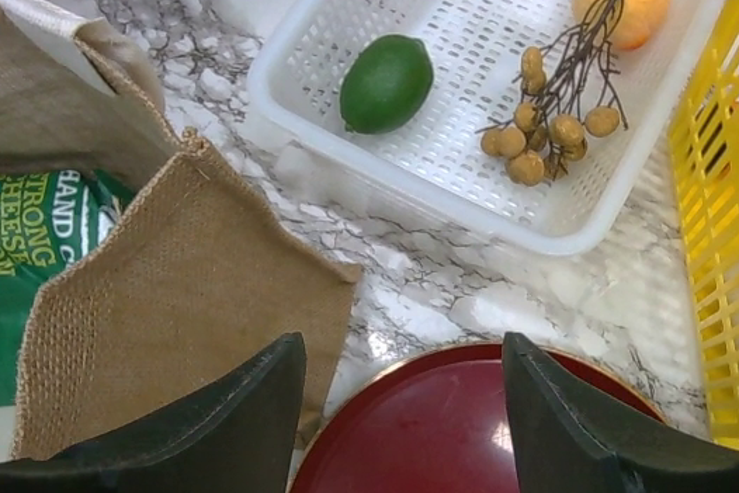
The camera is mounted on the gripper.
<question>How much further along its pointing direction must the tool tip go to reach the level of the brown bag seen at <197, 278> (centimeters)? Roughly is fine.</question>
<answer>8 cm.</answer>
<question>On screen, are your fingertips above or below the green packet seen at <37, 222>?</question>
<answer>Below.</answer>
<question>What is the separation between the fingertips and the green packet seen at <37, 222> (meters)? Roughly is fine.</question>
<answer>0.30 m.</answer>
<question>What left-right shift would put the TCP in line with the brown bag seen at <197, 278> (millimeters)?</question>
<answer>Left 94 mm.</answer>
